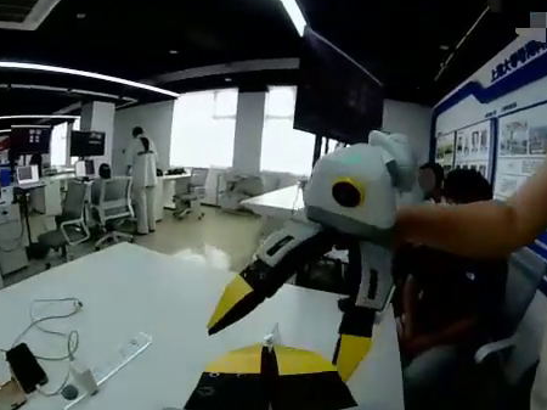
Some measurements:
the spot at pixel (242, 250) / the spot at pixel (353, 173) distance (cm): 321.4
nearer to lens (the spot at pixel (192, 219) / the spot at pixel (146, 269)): spot at pixel (146, 269)
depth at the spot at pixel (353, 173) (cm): 17.3
